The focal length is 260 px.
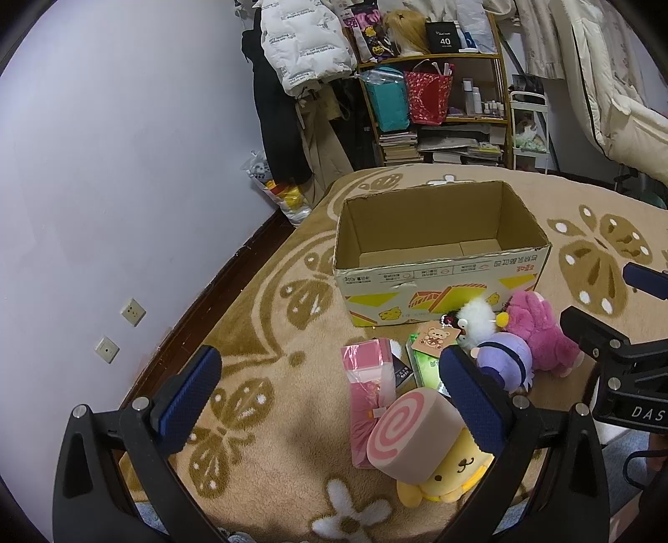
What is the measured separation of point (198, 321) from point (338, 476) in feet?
3.51

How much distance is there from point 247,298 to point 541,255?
449mm

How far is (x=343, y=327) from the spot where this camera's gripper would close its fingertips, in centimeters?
20.9

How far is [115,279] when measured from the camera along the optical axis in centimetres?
73.3

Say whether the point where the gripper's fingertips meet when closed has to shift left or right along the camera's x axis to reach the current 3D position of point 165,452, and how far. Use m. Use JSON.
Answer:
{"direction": "left", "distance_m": 0.049}

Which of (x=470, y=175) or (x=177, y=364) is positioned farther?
(x=177, y=364)

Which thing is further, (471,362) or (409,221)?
(409,221)

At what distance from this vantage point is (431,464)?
0.15 metres

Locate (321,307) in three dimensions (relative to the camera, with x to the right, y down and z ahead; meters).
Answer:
(-0.013, 0.050, 0.373)

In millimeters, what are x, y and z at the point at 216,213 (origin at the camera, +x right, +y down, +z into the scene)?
(-538, -279, 1105)

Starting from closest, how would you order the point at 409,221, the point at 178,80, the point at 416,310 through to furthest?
the point at 416,310 < the point at 409,221 < the point at 178,80

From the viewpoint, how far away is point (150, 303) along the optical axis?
87.6 centimetres

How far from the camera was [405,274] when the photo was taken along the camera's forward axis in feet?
0.80

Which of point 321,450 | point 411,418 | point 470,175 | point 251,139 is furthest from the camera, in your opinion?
point 251,139

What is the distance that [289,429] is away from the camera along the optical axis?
0.25 m

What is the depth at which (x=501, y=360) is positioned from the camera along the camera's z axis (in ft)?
0.65

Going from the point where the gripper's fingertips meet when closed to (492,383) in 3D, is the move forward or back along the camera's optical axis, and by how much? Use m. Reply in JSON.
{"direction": "back", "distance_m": 0.061}

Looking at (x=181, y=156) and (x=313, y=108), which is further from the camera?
(x=313, y=108)

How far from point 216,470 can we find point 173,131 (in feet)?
3.79

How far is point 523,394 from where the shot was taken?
0.20 meters

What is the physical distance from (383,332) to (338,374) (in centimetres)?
7.7

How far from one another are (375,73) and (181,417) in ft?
4.13

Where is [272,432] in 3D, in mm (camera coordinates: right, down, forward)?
(-67, 183, 250)

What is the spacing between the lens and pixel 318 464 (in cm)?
21.2

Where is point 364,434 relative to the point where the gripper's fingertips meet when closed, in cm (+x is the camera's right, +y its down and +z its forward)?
(3.2, 11.9, 7.8)

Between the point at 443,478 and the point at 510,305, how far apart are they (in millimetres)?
193

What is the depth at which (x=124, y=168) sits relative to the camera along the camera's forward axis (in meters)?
0.69
